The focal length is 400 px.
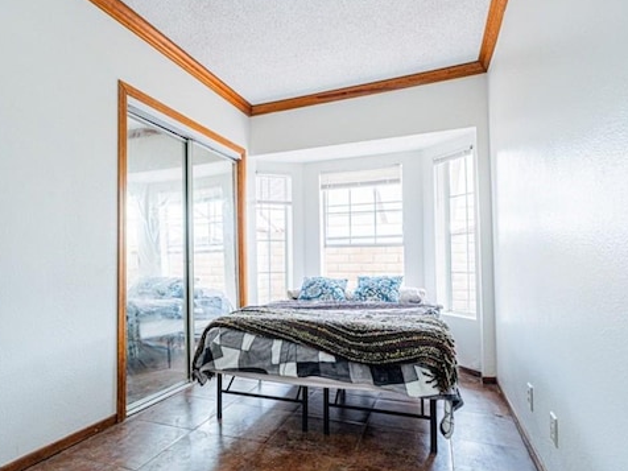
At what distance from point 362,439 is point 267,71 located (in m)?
3.18

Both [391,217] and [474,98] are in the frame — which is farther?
[391,217]

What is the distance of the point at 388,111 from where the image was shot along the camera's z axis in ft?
13.7

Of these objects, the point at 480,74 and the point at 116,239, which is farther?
the point at 480,74

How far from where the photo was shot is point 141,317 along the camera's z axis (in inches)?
115

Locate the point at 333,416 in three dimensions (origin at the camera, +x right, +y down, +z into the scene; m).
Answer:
(0.12, 1.25, 2.74)

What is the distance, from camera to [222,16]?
9.44 feet

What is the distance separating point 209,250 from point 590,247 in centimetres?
318

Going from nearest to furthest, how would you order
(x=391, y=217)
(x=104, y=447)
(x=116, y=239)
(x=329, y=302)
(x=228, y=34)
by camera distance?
(x=104, y=447) < (x=116, y=239) < (x=228, y=34) < (x=329, y=302) < (x=391, y=217)

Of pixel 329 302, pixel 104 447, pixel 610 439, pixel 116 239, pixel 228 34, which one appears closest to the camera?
pixel 610 439

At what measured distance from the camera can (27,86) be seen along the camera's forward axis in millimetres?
2047

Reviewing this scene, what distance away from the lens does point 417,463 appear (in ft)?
6.98

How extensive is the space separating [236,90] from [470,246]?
2.83m

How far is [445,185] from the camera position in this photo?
4411 millimetres

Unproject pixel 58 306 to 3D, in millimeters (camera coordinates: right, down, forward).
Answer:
(-1476, 411, 2157)

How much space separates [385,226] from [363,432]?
2781 millimetres

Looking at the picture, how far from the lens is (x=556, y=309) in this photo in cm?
175

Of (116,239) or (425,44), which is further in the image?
(425,44)

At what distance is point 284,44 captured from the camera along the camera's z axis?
330cm

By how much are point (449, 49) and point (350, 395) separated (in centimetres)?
301

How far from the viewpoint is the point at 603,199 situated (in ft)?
4.19

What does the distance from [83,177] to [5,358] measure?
3.68ft

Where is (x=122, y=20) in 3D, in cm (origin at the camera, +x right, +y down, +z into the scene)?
(-135, -150, 273)
